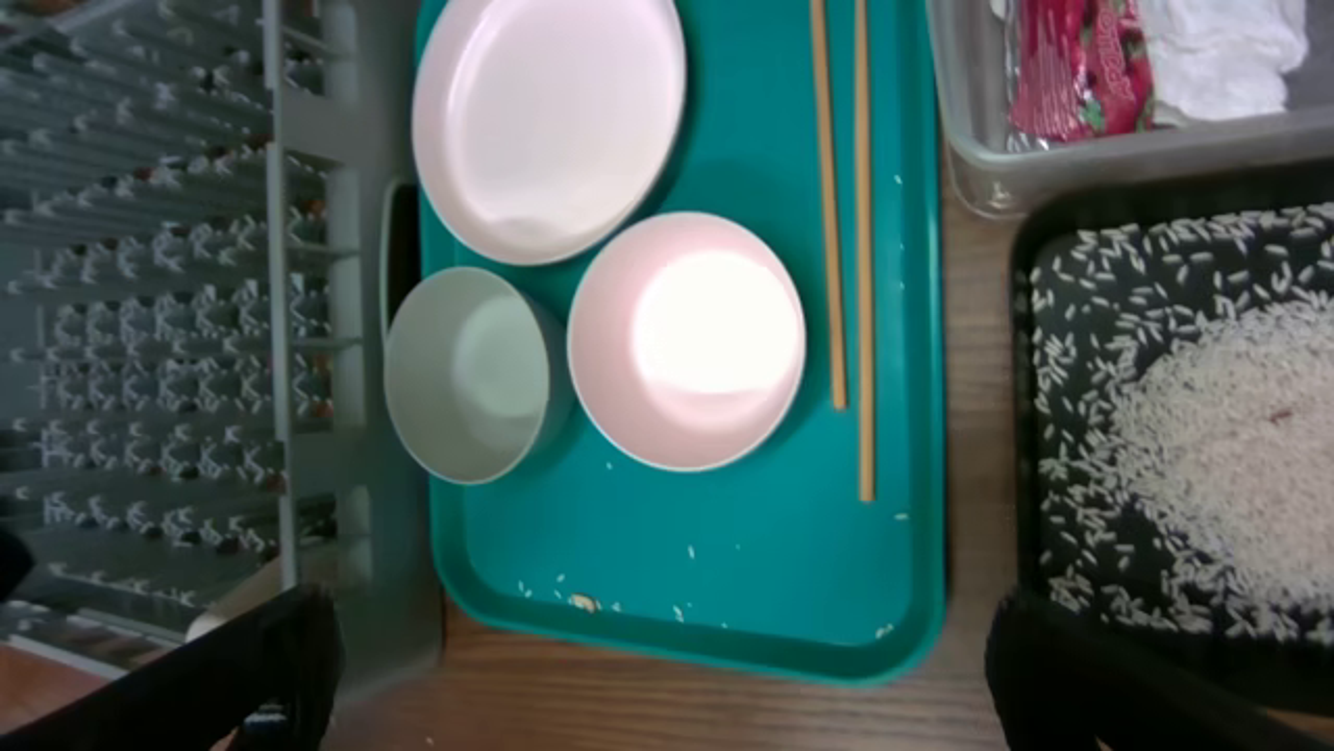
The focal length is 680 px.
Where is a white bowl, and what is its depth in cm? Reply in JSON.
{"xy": [688, 324], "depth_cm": 35.6}
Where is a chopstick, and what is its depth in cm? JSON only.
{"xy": [826, 132], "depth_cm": 32.5}
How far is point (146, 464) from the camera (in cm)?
54.7
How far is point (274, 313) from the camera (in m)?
0.361
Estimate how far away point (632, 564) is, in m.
0.382
